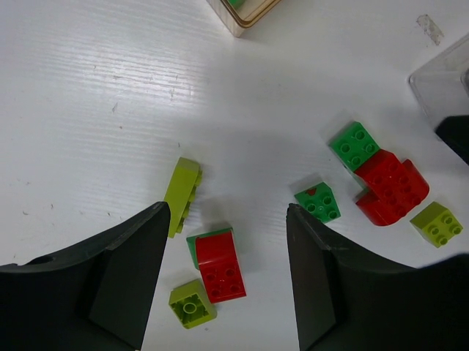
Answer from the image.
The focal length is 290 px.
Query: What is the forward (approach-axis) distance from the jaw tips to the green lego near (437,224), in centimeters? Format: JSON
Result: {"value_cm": 6.2}
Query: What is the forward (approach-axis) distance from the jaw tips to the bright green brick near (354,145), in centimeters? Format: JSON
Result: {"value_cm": 9.9}
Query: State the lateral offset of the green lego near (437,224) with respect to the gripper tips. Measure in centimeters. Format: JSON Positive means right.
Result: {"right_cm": 20.5}
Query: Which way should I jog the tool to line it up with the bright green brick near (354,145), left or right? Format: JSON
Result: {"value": "right"}
